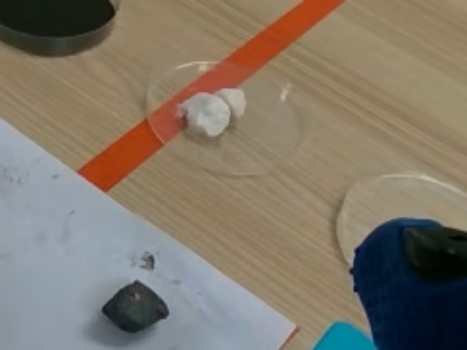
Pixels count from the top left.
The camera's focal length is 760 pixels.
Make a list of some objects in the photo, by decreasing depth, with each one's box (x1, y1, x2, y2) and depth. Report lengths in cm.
- white rock: [217, 88, 246, 121], 42.3 cm
- white rock: [179, 92, 233, 138], 41.1 cm
- dark rock: [102, 281, 169, 333], 32.1 cm

